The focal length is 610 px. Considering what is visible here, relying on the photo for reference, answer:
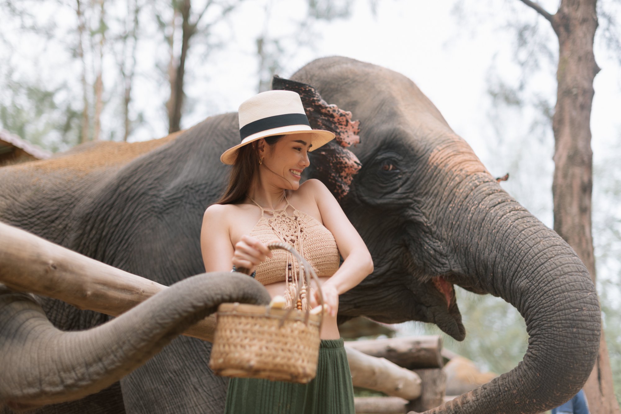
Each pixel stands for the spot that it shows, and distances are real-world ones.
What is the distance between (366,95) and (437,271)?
103cm

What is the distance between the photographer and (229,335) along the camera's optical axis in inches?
53.8

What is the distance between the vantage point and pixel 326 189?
218cm

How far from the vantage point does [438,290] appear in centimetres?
312

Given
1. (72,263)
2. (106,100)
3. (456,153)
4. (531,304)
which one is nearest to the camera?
(72,263)

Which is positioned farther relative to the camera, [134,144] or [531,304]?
[134,144]

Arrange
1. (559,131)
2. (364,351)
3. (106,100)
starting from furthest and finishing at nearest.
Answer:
1. (106,100)
2. (364,351)
3. (559,131)

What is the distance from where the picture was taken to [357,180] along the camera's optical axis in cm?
319

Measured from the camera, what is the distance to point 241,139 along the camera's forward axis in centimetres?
206

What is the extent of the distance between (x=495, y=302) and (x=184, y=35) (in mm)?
11189

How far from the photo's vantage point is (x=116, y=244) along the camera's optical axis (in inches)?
124

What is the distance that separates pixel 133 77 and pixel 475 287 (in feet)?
34.8

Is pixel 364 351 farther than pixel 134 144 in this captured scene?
Yes

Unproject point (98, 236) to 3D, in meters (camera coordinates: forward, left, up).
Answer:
(3.21, 1.11, -0.16)

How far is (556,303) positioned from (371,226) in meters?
1.14

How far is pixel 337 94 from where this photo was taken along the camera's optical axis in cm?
336

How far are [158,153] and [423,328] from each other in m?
1.81

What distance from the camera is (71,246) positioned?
128 inches

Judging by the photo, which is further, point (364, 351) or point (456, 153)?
point (364, 351)

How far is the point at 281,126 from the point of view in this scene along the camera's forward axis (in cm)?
197

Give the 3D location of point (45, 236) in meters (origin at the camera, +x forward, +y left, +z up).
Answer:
(3.35, 1.45, -0.16)

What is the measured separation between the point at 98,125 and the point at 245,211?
9.19m

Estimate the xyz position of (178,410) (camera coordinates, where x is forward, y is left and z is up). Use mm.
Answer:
(2787, 602, -925)
